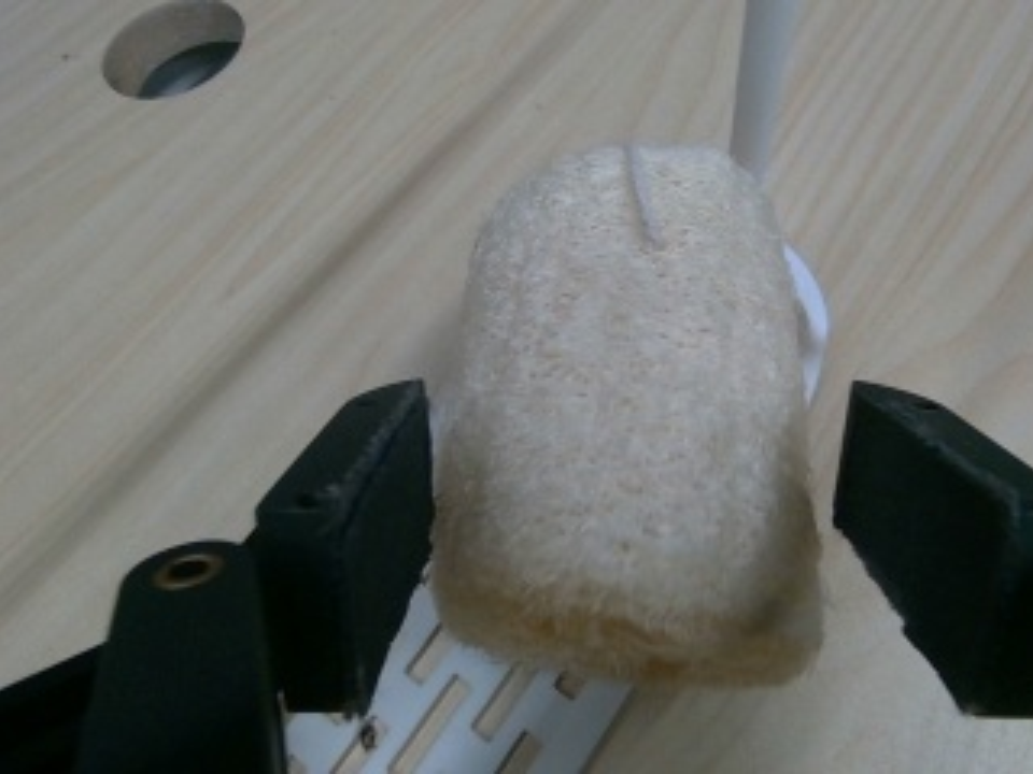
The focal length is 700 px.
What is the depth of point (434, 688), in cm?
14.5
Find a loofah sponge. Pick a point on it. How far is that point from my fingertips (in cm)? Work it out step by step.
Where the fingertips would meet: pixel (634, 433), depth ≈ 11.4 cm
Loofah sponge: pixel (634, 420), depth ≈ 10.3 cm
Forward = object depth - fingertip depth = 10.3 - 11.4 = -1.1 cm
Right of the fingertips ≈ -0.1 cm
Down from the fingertips ≈ -0.3 cm
Straight-line distance = √(forward² + right² + down²) = √((-1.1)² + (-0.1)² + (-0.3)²) = 1.1 cm
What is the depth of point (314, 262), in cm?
19.6
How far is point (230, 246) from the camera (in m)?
0.200
